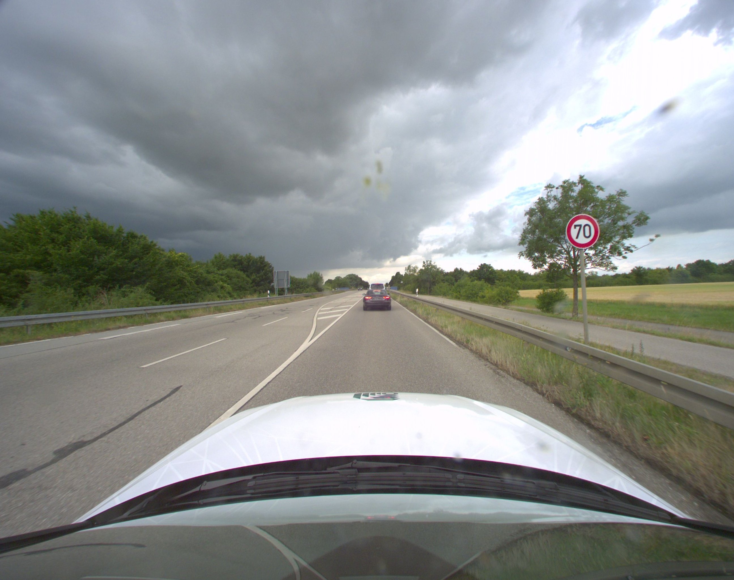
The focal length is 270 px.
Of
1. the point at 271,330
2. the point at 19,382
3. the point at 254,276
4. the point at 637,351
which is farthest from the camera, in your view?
the point at 254,276

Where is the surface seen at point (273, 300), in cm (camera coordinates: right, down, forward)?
(-937, 118, 2621)

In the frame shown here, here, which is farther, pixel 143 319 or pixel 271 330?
pixel 143 319

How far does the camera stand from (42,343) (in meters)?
8.18

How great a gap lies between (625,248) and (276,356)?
14.7 meters

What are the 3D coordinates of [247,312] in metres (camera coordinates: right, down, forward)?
(-8.04, 1.53, 17.65)

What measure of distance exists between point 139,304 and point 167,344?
920 centimetres

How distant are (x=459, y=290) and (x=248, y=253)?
3612 centimetres

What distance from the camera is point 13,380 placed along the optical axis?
4685mm

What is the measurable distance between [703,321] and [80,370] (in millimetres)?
23000

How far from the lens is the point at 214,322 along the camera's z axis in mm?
12744

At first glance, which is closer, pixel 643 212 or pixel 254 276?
pixel 643 212

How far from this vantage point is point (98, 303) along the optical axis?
1364cm

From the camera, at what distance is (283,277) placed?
33.9 meters

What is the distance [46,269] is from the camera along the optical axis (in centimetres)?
1621

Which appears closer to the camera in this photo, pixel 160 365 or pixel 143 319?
pixel 160 365

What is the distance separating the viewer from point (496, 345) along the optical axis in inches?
233

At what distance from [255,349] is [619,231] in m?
16.4

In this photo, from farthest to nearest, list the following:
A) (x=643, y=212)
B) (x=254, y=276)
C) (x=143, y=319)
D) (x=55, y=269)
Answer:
(x=254, y=276), (x=55, y=269), (x=143, y=319), (x=643, y=212)

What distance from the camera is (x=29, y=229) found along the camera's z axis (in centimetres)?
1795

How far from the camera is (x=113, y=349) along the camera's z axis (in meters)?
7.03

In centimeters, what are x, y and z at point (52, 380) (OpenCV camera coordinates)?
(-543, 155, 467)

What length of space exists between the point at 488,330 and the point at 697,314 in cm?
1753
